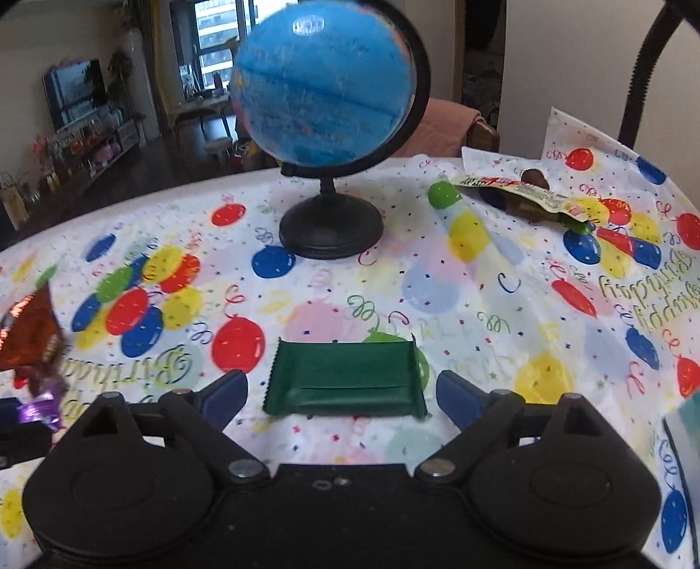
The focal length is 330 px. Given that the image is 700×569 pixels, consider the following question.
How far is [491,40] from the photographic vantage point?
311.9cm

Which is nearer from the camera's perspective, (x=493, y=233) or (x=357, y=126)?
(x=357, y=126)

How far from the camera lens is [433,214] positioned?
0.286 metres

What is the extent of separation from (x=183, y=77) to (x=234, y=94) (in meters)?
4.899

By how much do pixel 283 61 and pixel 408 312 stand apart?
0.179 meters

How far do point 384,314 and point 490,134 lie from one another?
509mm

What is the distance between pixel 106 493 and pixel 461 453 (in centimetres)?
7.1

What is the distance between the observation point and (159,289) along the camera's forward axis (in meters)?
0.252

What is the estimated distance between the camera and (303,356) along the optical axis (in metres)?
0.186

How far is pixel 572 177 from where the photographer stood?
316mm

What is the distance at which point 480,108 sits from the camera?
249.2 cm

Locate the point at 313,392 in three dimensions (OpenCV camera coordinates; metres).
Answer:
(-0.017, 0.050, 0.169)

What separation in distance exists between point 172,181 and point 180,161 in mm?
488

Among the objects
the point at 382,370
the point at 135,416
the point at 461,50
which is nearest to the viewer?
the point at 135,416

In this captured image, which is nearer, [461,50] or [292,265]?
[292,265]

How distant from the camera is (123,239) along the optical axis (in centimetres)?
31.9

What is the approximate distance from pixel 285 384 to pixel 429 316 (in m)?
0.104

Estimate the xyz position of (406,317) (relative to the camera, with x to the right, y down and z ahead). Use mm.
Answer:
(41, 13, 215)

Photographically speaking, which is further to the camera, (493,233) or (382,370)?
(493,233)

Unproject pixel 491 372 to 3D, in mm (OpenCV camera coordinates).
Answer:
(88, 45, 179)

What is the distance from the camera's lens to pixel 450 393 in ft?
0.373

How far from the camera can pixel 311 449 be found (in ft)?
0.509

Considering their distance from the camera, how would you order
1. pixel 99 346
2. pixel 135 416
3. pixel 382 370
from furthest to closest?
pixel 99 346 > pixel 382 370 > pixel 135 416
